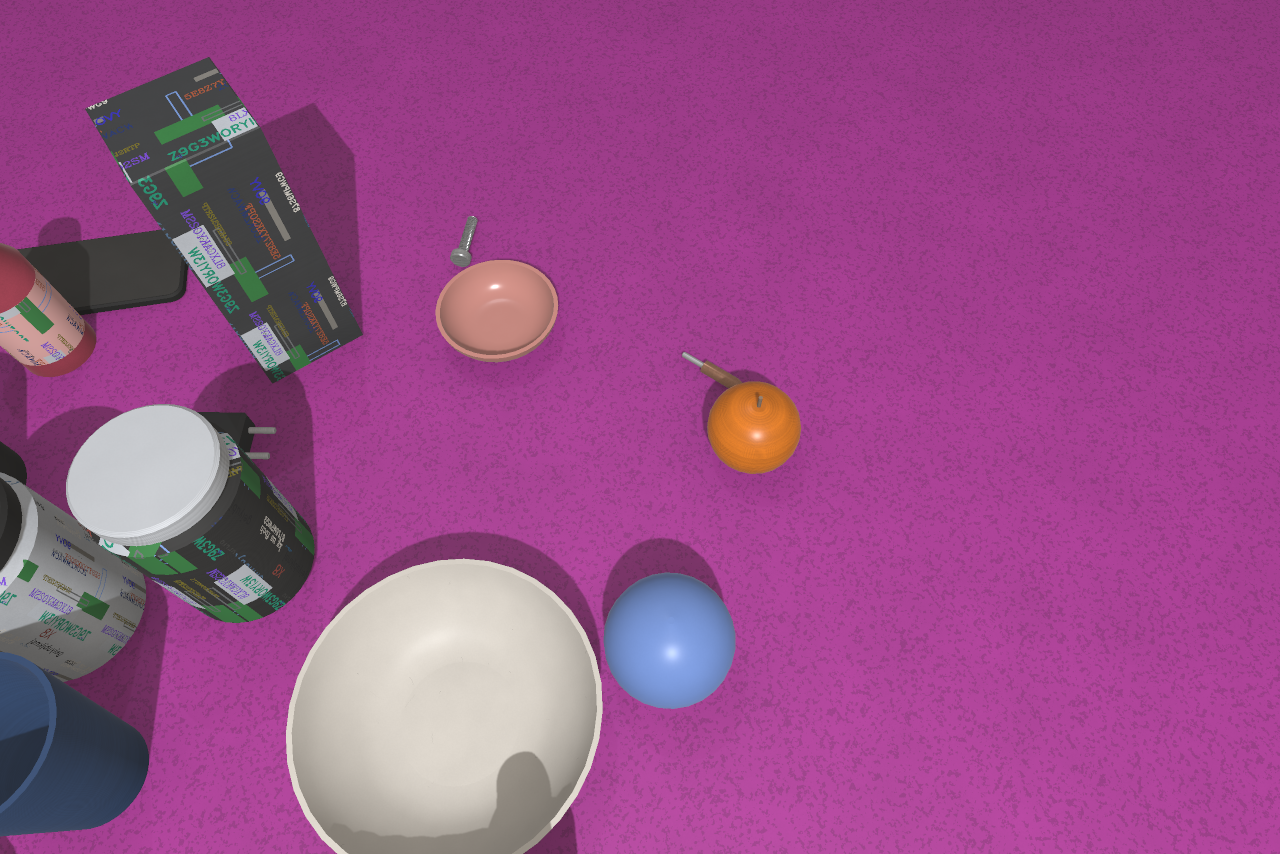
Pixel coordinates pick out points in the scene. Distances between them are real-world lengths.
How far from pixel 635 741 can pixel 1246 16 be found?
84.6 cm

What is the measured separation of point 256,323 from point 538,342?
18.1 cm

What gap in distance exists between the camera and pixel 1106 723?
0.49 metres

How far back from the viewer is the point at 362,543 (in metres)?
0.55

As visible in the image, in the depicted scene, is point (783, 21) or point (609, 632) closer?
point (609, 632)

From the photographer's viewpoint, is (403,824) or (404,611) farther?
(404,611)

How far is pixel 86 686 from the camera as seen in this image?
505mm

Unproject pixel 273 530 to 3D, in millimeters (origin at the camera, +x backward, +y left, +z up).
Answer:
(-478, 203, -57)

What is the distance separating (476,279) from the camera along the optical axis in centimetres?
62.9

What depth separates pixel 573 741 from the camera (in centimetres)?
46.6

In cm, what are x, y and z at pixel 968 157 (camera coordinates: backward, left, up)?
(-70.8, -27.0, 22.1)

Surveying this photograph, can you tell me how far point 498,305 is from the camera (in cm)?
63.2

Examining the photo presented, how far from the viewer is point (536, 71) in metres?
0.76

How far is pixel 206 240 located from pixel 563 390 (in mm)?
237

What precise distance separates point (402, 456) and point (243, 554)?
0.14m

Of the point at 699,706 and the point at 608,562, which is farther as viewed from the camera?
the point at 608,562

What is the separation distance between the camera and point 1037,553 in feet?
1.78

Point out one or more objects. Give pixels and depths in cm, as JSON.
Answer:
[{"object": "jar", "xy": [190, 512], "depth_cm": 41.2}, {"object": "box", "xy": [228, 213], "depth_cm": 48.3}]
